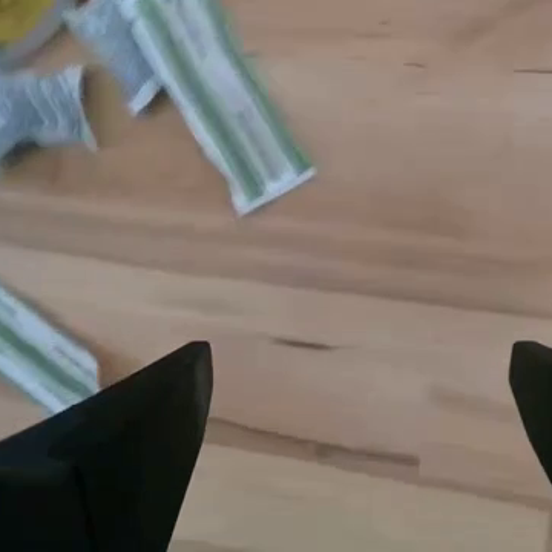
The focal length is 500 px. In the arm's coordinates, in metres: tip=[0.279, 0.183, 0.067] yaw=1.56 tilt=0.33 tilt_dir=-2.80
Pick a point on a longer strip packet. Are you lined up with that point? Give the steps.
Longer strip packet: pixel (220, 108)
Going straight down, the gripper lands at: (373, 322)
Error right in the picture ≈ -0.057 m
Error up in the picture ≈ 0.080 m
Picture right, in the arm's axes = (cos(yaw), sin(yaw)) = (cos(1.56), sin(1.56)) = (0.011, 1.000)
Picture up, in the arm's axes = (-sin(yaw), cos(yaw)) = (-1.000, 0.011)
Move = error right · picture right + error up · picture up = -0.057 · (0.011, 1.000) + 0.080 · (-1.000, 0.011) = (-0.081, -0.056) m
New position = tip + move = (0.279, 0.183) + (-0.081, -0.056) = (0.198, 0.127) m
Length of the move = √((-0.081)² + (-0.056)²) = 0.098 m
Lined up (within 0.02 m)? 0.098 ≥ 0.02, so no
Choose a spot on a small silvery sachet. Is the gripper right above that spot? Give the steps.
Small silvery sachet: pixel (26, 115)
Going straight down, the gripper lands at: (373, 322)
Error right in the picture ≈ -0.137 m
Error up in the picture ≈ 0.082 m
Picture right, in the arm's axes = (cos(yaw), sin(yaw)) = (cos(1.56), sin(1.56)) = (0.011, 1.000)
Picture up, in the arm's axes = (-sin(yaw), cos(yaw)) = (-1.000, 0.011)
Move = error right · picture right + error up · picture up = -0.137 · (0.011, 1.000) + 0.082 · (-1.000, 0.011) = (-0.084, -0.136) m
New position = tip + move = (0.279, 0.183) + (-0.084, -0.136) = (0.195, 0.047) m
Length of the move = √((-0.084)² + (-0.136)²) = 0.160 m
Lined up (within 0.02 m)? 0.160 ≥ 0.02, so no
